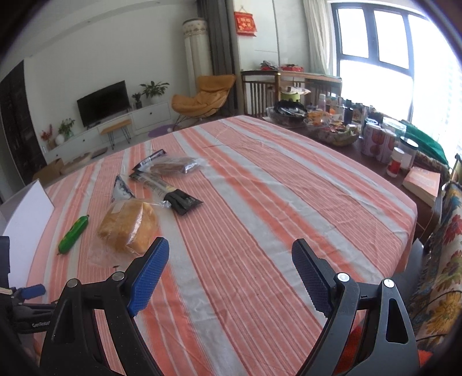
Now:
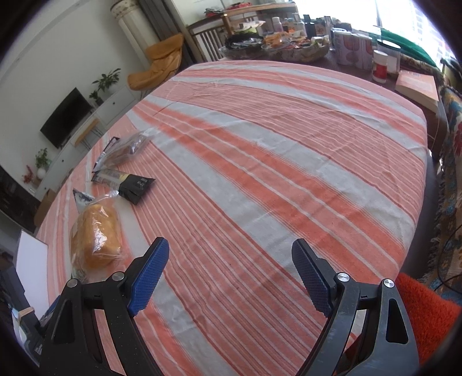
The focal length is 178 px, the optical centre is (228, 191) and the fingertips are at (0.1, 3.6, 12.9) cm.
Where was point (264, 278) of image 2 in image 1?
[278, 291]
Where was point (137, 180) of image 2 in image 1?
[186, 196]
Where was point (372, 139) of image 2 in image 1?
[367, 221]
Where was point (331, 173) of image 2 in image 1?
[334, 236]
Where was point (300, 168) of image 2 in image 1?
[314, 228]
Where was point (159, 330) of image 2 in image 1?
[178, 316]
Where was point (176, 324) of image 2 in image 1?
[196, 313]
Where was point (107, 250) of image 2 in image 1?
[138, 248]
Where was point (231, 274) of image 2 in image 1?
[255, 284]
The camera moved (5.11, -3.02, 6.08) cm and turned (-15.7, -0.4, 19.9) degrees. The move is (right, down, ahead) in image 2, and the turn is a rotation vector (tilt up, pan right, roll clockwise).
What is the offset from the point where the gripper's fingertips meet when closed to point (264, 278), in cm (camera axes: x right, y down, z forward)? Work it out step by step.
Match in image 1: (278, 291)
Lens distortion: too large to triangulate
Depth by eye ≈ 11.9 cm
Right of the camera ≈ 2.6 cm
Down from the camera ≈ 6.4 cm
From the fingertips = (right, down, depth) - fingertips = (2.6, 6.4, 11.9) - (0.1, 3.6, 12.9) = (2.5, 2.8, -1.0) cm
Between the fingers? no
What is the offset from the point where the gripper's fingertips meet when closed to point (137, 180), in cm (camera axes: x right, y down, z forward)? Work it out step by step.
Match in image 1: (186, 196)
Lens distortion: too large to triangulate
Depth by eye ≈ 22.3 cm
Right of the camera ≈ -12.6 cm
Down from the camera ≈ -1.5 cm
From the fingertips = (right, down, depth) - fingertips = (-12.6, -1.5, 22.3) - (0.1, 3.6, 12.9) = (-12.7, -5.1, 9.4) cm
Between the fingers? no
